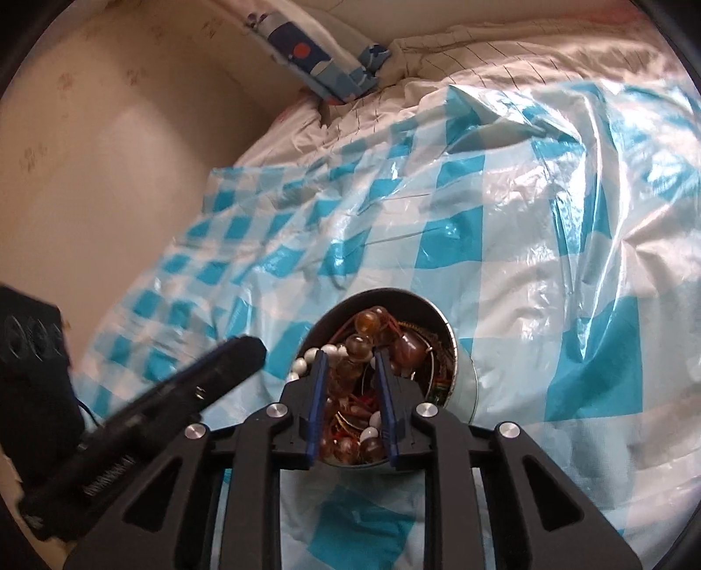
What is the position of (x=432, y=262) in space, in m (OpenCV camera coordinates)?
(0.061, -0.024, 0.198)

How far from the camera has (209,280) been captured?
0.446 m

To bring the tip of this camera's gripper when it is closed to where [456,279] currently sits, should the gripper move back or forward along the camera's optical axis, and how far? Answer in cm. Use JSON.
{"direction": "forward", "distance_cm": 4.8}

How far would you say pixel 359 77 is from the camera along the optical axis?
0.620 metres

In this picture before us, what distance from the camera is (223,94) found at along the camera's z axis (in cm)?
83.6

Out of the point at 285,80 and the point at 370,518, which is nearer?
the point at 370,518

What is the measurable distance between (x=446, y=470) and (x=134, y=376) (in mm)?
488

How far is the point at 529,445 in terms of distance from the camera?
55 mm

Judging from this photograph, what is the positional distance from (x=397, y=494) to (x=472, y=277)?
142 mm

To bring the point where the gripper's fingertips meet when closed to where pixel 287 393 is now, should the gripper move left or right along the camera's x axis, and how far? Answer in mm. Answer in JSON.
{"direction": "left", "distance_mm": 24}

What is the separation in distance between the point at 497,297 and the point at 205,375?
0.163m

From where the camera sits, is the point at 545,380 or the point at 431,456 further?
the point at 545,380

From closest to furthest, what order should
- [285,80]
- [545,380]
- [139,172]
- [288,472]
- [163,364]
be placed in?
[545,380] < [288,472] < [163,364] < [139,172] < [285,80]

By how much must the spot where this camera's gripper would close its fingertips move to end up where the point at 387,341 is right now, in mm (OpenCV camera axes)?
(17, -13, 5)

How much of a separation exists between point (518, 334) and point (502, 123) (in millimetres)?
260

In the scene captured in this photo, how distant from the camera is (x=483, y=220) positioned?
0.187m

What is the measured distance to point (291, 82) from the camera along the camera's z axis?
81.8 cm

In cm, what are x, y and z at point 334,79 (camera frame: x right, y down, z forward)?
(-5.2, -64.7, 62.2)

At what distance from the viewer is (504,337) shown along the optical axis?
0.133m

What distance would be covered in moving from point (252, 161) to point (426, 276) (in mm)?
609

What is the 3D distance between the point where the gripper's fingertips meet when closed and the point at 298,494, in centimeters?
10.3

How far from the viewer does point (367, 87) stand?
2.125ft

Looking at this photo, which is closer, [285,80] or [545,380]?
[545,380]

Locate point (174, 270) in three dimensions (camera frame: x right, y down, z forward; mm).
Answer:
(-362, -49, 462)

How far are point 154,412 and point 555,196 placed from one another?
26.2 cm

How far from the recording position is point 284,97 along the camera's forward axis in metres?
0.893

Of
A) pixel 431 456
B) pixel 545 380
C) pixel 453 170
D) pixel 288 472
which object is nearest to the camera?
pixel 431 456
